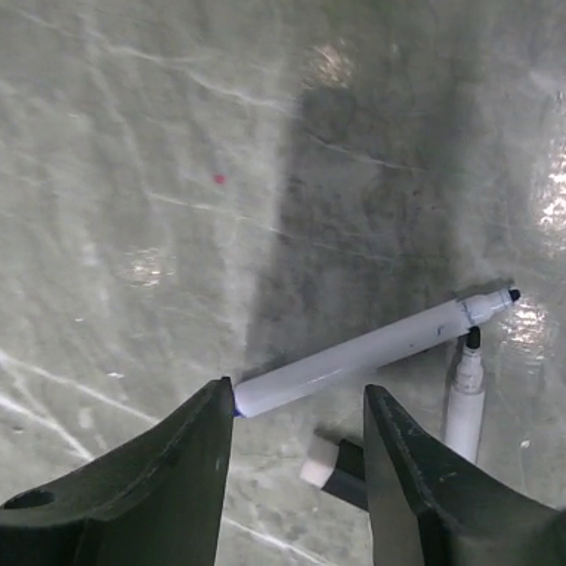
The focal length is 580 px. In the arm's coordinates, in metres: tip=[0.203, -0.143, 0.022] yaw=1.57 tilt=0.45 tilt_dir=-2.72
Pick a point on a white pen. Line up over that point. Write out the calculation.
White pen: at (449, 319)
Going straight down, the gripper lands at: (308, 373)
Offset right in the picture ≈ 0.036 m
Offset up in the picture ≈ 0.021 m
Picture right, in the arm's axes = (cos(yaw), sin(yaw)) = (cos(1.57), sin(1.57)) = (0.001, 1.000)
Picture up, in the arm's axes = (-sin(yaw), cos(yaw)) = (-1.000, 0.001)
Move = offset right × picture right + offset up × picture up = 0.036 × (0.001, 1.000) + 0.021 × (-1.000, 0.001) = (-0.021, 0.036) m
Goal = tip + move = (0.203, -0.143) + (-0.021, 0.036) = (0.182, -0.107) m
Distance to move = √((-0.021)² + 0.036²) = 0.042 m
Lined up before the move (within 0.02 m)? 0.042 ≥ 0.02, so no
